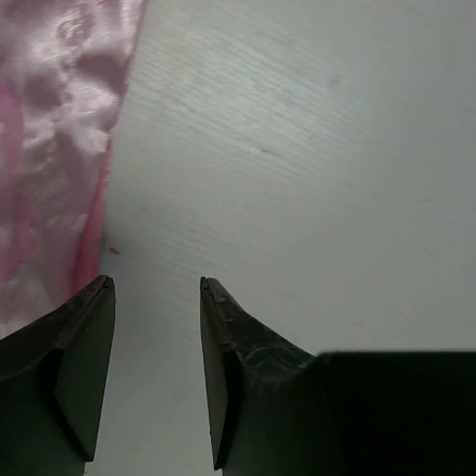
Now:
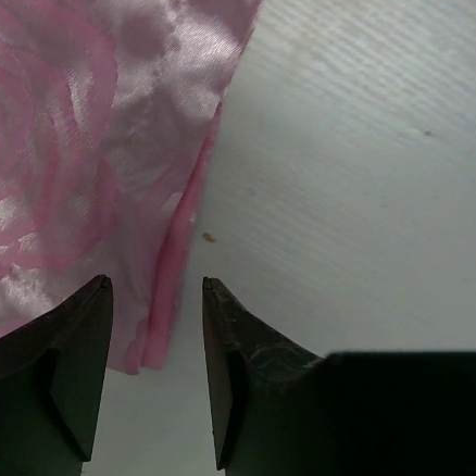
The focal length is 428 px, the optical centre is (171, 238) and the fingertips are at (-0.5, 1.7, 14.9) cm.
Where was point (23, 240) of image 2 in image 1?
out of view
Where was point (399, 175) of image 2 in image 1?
[251, 184]
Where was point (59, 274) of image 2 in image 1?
out of view
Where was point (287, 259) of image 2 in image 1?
[181, 261]
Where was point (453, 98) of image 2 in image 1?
[276, 125]
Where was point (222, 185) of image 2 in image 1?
[119, 206]
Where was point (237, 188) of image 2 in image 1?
[131, 207]
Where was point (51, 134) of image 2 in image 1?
out of view
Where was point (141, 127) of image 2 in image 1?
[48, 164]
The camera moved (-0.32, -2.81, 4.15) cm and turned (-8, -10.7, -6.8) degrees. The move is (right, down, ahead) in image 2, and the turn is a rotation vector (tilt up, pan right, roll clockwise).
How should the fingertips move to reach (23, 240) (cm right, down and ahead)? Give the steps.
Match in image 1: out of view, so can't triangulate
Depth by eye: about 21.3 cm
Right of the camera = (x - centre x) * depth / focal length = (23 - 171) * 21.3 / 428 = -7.4 cm
Down from the camera = (y - centre y) * depth / focal length = (240 - 238) * 21.3 / 428 = 0.1 cm
From the fingertips = (right, down, depth) - fingertips = (-7.4, 0.1, 21.3) - (-0.5, 1.7, 14.9) = (-6.9, -1.6, 6.4) cm
Is that point where the fingertips would close? no
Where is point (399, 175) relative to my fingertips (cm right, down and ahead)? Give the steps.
Match in image 1: (251, 184)
Lens distortion: small
With the camera's turn undone = (251, 184) rotated by (8, 10.7, 6.8) degrees = (351, 133)
Disparity in x = 351 - 399 = -48 px
Pixels from centre = 351 - 171 = 180 px
Depth = (focal length * move right - pixels from centre * move ahead) / disparity = (428 * (-0.32) - 180 * 4.15) / (-48) = (-136.96 - 747) / (-48) = -883.96 / (-48) = 18.4 cm
Right of the camera = (x - centre x) * depth / focal length = (399 - 171) * 18.4 / 428 = 9.8 cm
Down from the camera = (y - centre y) * depth / focal length = (175 - 238) * 18.4 / 428 = -2.7 cm
From the fingertips = (right, down, depth) - fingertips = (9.8, -2.7, 18.4) - (-0.5, 1.7, 14.9) = (10.3, -4.4, 3.5) cm
Is that point where the fingertips would close? no
